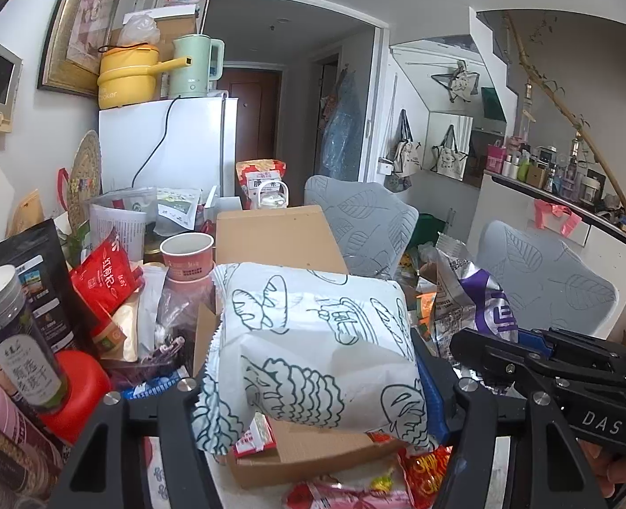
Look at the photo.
the surface at (x=317, y=342) camera distance = 74 millimeters.
far object the surface at (x=550, y=261) vs the surface at (x=413, y=205) = The surface at (x=413, y=205).
nearest to cam (the surface at (x=300, y=162)|the surface at (x=209, y=287)) = The surface at (x=209, y=287).
the surface at (x=209, y=287) / the surface at (x=317, y=342) distance = 356 millimeters.
the surface at (x=233, y=323) depth value = 73 millimeters.
viewer distance to the surface at (x=289, y=316) = 78 millimeters.
